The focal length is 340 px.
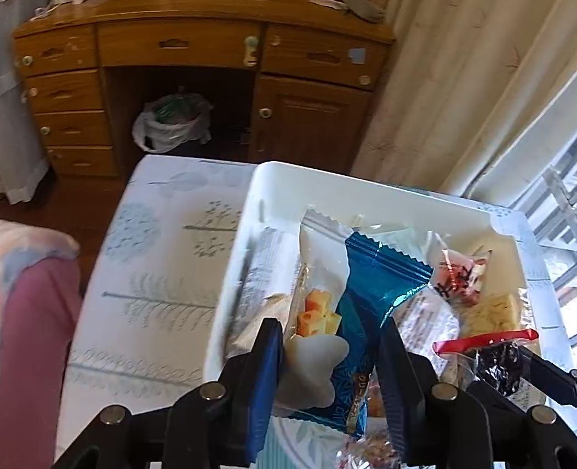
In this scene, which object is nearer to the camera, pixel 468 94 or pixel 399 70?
pixel 468 94

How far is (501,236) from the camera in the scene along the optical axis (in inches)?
14.43

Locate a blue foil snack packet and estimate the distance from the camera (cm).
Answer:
[369, 311], 10.6 cm

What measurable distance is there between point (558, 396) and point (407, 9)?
91.2 centimetres

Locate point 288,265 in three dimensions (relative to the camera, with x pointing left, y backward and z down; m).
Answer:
(0.000, -0.335, 0.031)

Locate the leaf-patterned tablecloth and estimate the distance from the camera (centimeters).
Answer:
[161, 278], 35.3 centimeters

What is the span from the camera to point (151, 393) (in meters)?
0.280

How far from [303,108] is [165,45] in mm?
449

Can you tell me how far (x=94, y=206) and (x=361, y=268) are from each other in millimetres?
1325

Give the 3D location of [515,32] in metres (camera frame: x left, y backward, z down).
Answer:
(-0.290, -0.310, -0.274)

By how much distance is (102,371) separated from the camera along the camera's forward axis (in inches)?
11.13

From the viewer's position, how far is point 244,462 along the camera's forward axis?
65mm

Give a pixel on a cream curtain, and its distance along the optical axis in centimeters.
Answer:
(517,53), 32.7 centimeters

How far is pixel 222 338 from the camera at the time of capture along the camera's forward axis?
0.263 metres

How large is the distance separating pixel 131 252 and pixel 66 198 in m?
1.095

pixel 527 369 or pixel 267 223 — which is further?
pixel 267 223

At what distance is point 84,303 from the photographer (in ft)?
1.054

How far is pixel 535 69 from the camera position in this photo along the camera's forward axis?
0.988 feet

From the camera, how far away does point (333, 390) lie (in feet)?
0.343

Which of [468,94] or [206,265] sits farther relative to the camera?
[468,94]
